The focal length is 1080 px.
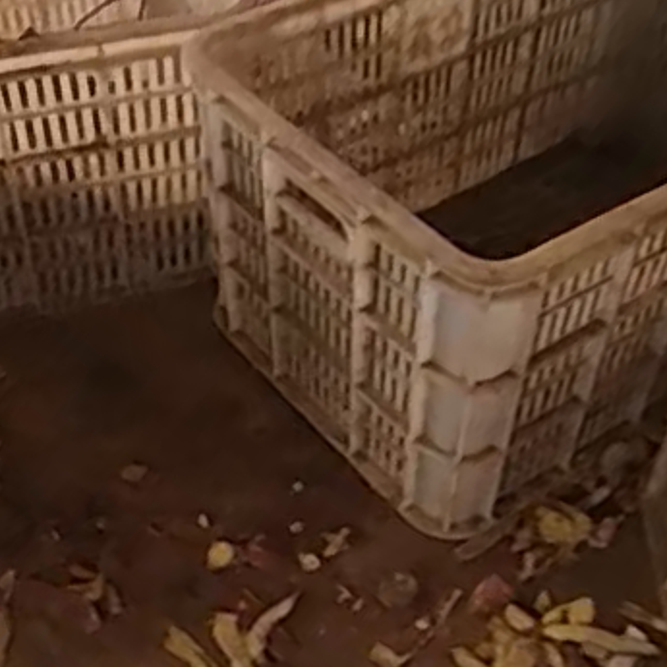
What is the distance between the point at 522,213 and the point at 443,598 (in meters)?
0.490

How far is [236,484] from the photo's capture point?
0.883 metres

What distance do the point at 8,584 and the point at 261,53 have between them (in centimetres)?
46.3

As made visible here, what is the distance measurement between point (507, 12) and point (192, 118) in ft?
1.097

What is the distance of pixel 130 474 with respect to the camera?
0.882 m

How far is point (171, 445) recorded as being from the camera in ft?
3.030

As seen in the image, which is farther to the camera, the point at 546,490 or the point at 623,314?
the point at 546,490

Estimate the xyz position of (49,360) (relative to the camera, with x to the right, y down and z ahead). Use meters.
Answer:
(-0.260, 0.025, 0.979)

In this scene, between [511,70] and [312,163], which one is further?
[511,70]

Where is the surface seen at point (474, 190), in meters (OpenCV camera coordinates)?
(0.151, -0.151, 1.186)

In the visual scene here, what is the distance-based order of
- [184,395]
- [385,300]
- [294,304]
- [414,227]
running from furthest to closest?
[184,395] > [294,304] > [385,300] > [414,227]

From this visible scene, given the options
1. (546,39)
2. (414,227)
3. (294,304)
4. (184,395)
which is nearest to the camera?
(414,227)

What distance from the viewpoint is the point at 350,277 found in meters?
0.788

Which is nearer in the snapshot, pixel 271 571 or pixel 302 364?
pixel 271 571

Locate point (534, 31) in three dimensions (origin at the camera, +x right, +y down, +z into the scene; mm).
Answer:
(195, -291, 1092)

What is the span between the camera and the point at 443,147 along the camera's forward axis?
1.101 meters

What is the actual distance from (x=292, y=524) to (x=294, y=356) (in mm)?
157

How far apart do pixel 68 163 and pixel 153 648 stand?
420mm

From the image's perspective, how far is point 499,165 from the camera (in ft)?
4.070

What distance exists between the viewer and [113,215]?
39.31 inches

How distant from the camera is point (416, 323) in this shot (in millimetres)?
743

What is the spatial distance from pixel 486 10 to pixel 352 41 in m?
0.183

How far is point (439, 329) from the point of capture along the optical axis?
718 mm
